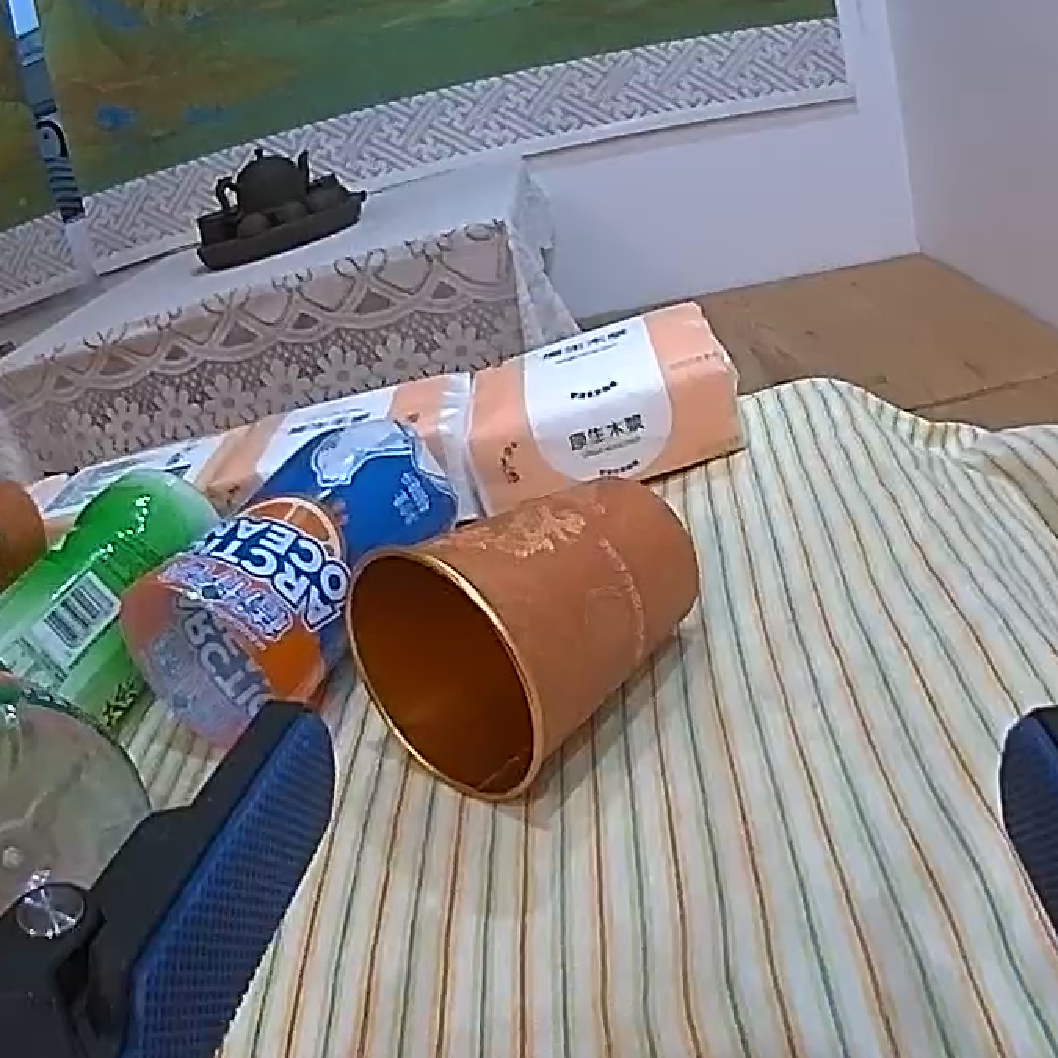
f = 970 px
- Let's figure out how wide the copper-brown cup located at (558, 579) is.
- around 6cm
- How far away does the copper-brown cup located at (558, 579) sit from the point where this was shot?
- around 24cm
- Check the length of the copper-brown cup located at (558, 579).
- around 10cm
